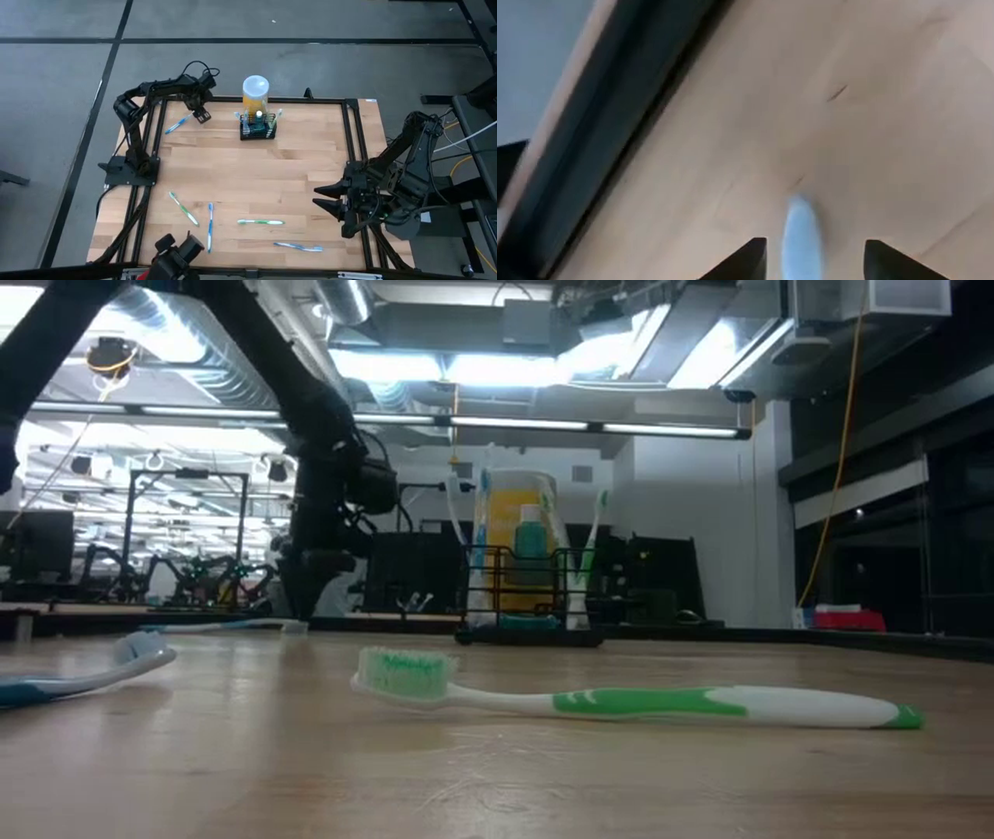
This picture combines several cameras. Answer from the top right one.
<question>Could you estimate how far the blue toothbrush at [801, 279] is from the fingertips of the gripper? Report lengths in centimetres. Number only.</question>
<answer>2.3</answer>
